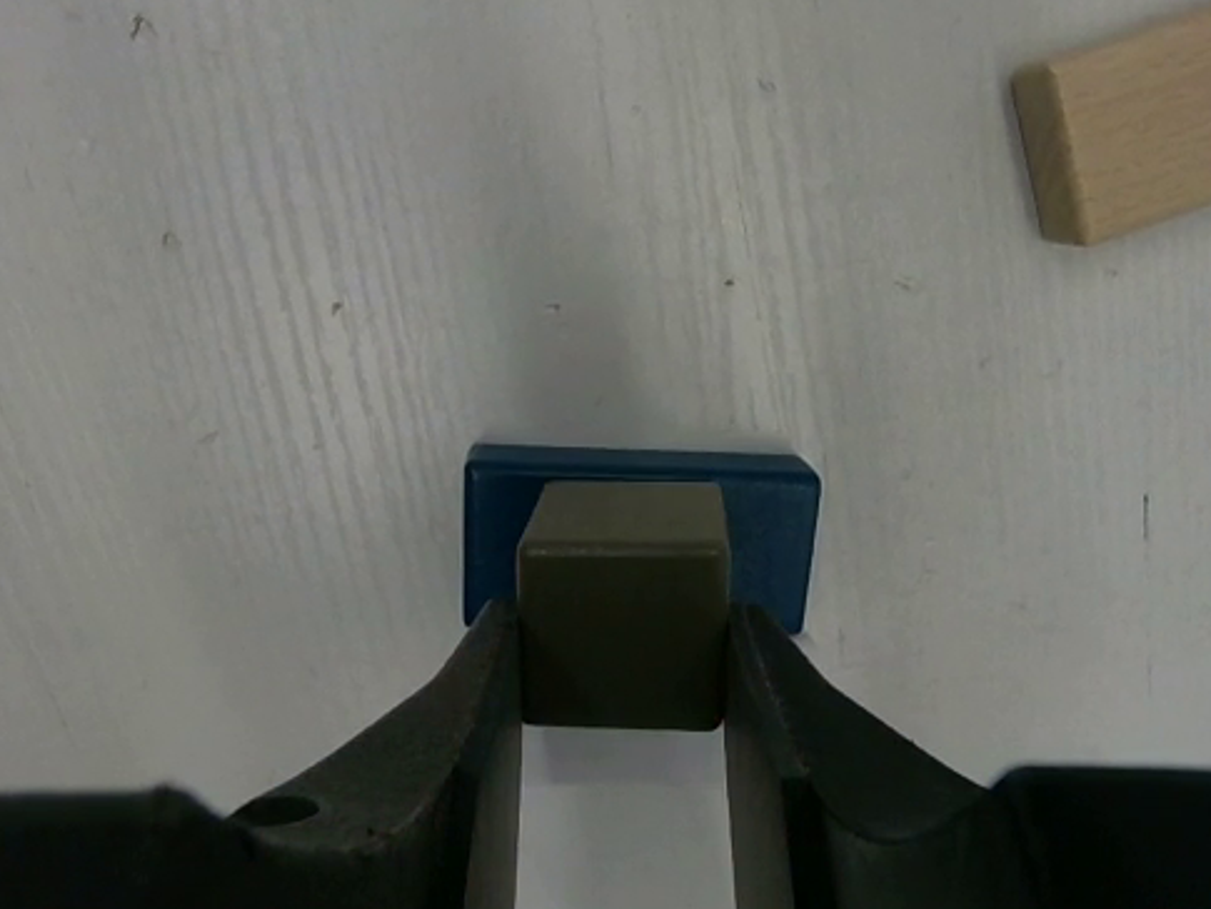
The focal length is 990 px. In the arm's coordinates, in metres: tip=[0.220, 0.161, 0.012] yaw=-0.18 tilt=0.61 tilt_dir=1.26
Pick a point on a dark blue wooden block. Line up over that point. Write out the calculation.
Dark blue wooden block: pixel (770, 490)
Where the gripper would land: (635, 600)
Gap right in the image ~ 0.023 m
Gap up in the image ~ 0.012 m
Image right, in the arm's axes = (cos(yaw), sin(yaw)) = (cos(-0.18), sin(-0.18)) = (0.984, -0.179)
Image up, in the arm's axes = (-sin(yaw), cos(yaw)) = (0.179, 0.984)
Move = gap right * image right + gap up * image up = 0.023 * (0.984, -0.179) + 0.012 * (0.179, 0.984) = (0.025, 0.008) m
Goal = tip + move = (0.220, 0.161) + (0.025, 0.008) = (0.245, 0.169) m
Distance to move = sqrt(0.025**2 + 0.008**2) = 0.026 m
Lined up before the move (within 0.02 m)? 0.026 >= 0.02, so no
